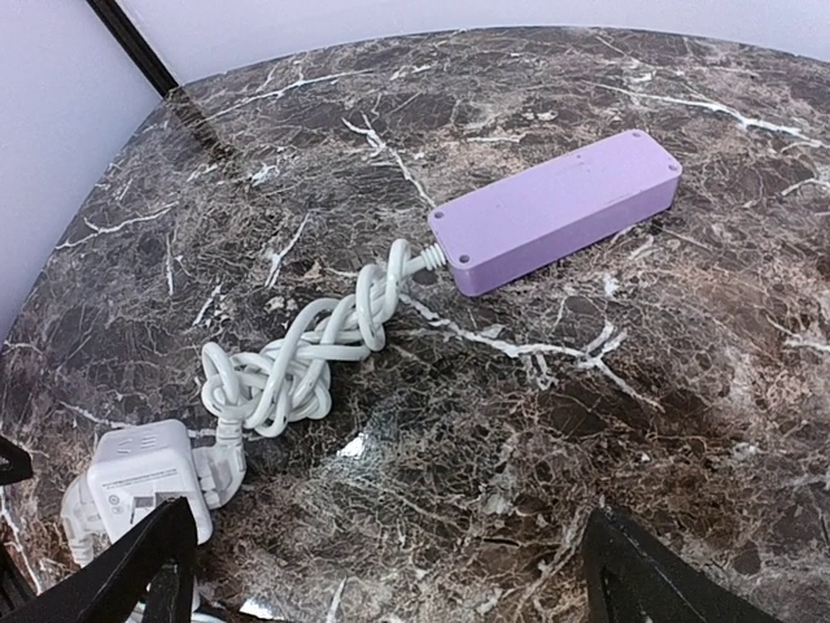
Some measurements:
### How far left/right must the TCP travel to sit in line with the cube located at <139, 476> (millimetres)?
129 mm to the left

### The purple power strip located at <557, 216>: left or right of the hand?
Right

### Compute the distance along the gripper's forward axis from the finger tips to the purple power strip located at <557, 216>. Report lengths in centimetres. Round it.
Approximately 17 cm

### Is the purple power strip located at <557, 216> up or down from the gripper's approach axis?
Up

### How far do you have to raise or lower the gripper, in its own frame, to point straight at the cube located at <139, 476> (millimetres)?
63 mm down

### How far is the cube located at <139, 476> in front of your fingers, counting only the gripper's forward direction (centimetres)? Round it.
Approximately 7 cm

